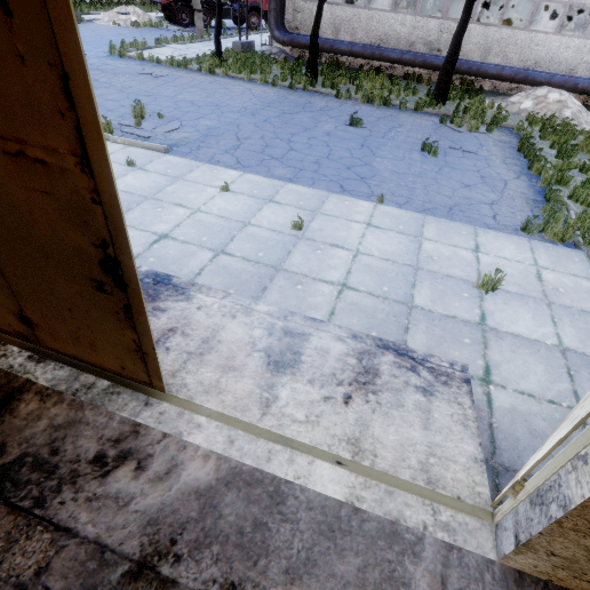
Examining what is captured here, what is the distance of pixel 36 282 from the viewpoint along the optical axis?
2922 mm

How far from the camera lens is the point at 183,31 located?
84.0 feet

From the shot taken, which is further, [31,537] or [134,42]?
[134,42]

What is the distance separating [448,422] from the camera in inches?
138

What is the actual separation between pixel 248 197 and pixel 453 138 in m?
8.06

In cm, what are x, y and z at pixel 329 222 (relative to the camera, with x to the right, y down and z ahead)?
(66, -136, 676)

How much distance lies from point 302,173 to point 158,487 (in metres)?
7.16

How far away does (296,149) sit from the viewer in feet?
31.4

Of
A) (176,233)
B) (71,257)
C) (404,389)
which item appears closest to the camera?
(71,257)

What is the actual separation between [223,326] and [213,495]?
6.47ft

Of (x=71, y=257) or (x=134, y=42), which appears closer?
(x=71, y=257)

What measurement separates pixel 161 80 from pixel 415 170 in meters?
10.8

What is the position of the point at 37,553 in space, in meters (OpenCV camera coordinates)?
(-1.62, 1.63, 2.41)

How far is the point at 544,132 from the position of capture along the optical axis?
39.8 ft

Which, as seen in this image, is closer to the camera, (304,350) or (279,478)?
(279,478)

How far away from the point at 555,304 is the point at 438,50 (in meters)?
19.1

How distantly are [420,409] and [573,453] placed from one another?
165 centimetres

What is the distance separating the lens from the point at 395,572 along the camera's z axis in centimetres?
245

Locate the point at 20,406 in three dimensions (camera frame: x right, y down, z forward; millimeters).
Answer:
(-2285, 922, 3155)

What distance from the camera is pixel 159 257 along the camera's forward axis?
552 centimetres

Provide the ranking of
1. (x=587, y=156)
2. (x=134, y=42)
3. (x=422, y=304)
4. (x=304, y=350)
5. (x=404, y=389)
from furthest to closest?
1. (x=134, y=42)
2. (x=587, y=156)
3. (x=422, y=304)
4. (x=304, y=350)
5. (x=404, y=389)

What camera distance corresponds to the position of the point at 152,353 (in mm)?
2980

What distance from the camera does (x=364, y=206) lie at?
24.2ft
